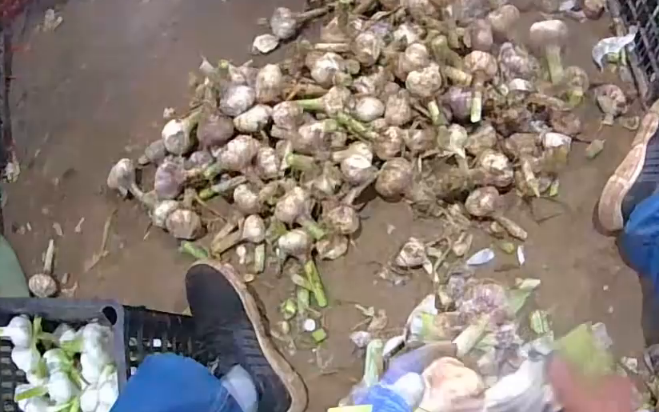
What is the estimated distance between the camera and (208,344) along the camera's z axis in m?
0.64

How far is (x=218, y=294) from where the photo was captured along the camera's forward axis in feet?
2.23

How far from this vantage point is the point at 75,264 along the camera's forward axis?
811 mm

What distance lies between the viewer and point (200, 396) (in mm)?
522

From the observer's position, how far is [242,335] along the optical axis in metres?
0.66

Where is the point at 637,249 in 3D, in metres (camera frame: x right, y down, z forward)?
(0.434, 0.054, 0.599)

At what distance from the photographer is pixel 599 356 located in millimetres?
345

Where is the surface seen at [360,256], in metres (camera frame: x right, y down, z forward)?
(0.045, 0.074, 0.723)

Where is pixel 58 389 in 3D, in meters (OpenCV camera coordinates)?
(-0.411, 0.255, 0.612)

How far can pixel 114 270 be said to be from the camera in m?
0.80

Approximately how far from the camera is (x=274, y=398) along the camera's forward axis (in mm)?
628

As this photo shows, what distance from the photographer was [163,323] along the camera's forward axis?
636 mm
